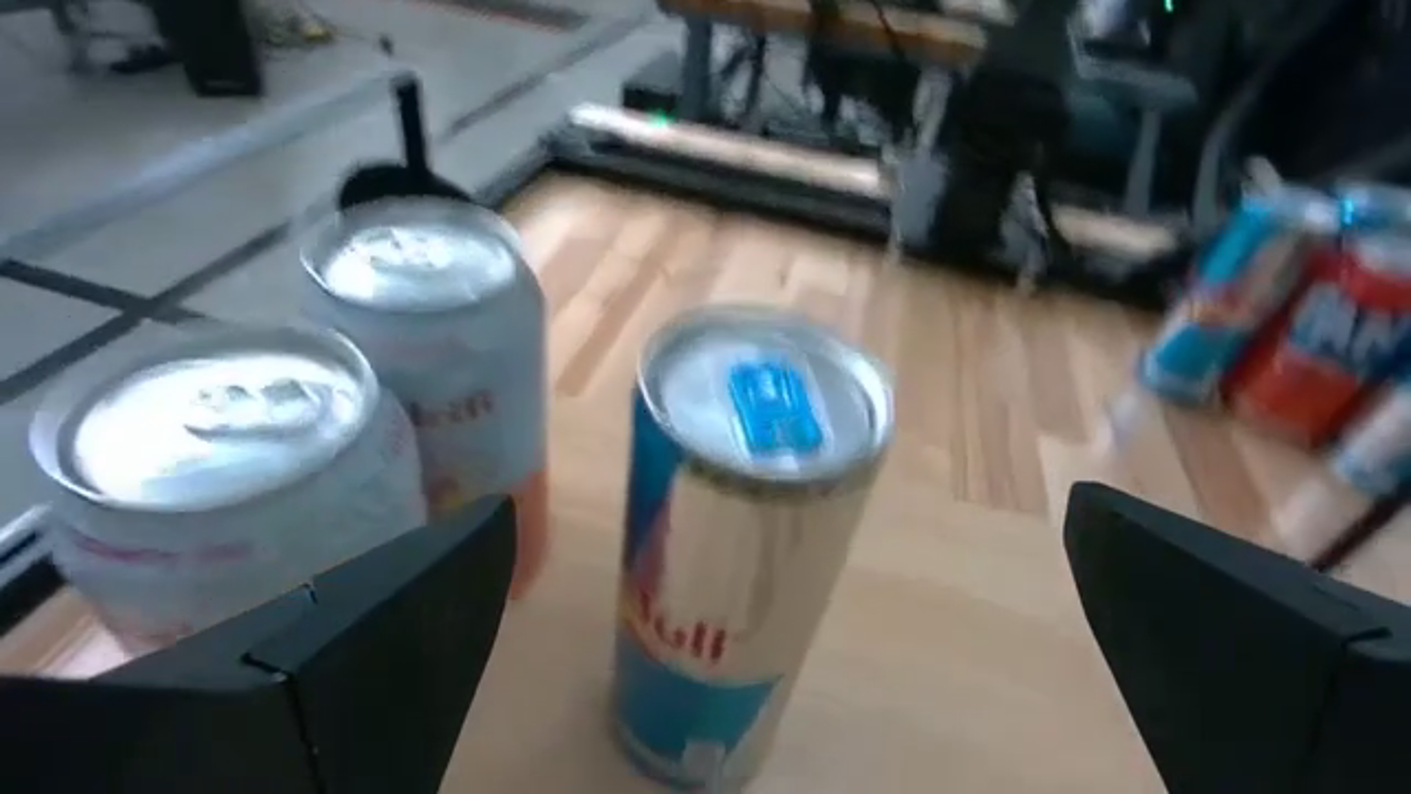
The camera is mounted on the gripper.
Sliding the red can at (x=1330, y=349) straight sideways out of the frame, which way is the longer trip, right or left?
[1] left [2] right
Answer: [1] left
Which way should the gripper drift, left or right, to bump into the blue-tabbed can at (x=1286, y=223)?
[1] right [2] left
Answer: [1] right
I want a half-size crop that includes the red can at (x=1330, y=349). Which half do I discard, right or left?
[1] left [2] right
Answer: [1] left
